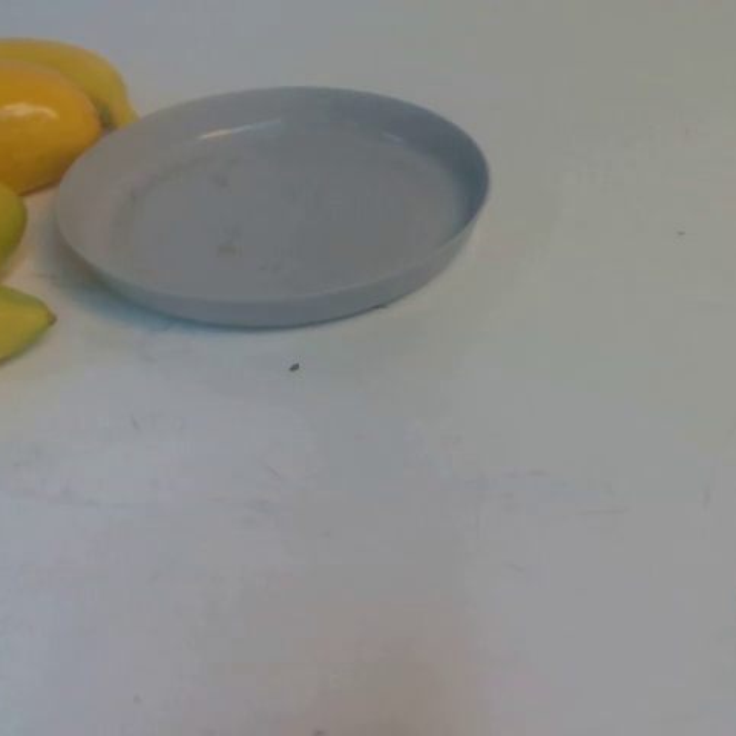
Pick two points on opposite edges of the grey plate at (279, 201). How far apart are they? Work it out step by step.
Actual span ≈ 19.0 cm
Edge pixels: (56, 226), (487, 191)
Apparent span = √((487 - 56)² + (226 - 191)²) = 432 px
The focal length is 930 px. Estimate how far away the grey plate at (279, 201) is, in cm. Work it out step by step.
Distance = focal length · actual span / apparent span = 930 · 19.0 / 432 = 40.9 cm
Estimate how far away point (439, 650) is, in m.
0.27
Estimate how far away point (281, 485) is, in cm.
31.5
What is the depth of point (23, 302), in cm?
35.5
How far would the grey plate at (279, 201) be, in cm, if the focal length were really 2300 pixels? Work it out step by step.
Distance = focal length · actual span / apparent span = 2300 · 19.0 / 432 = 101.2 cm
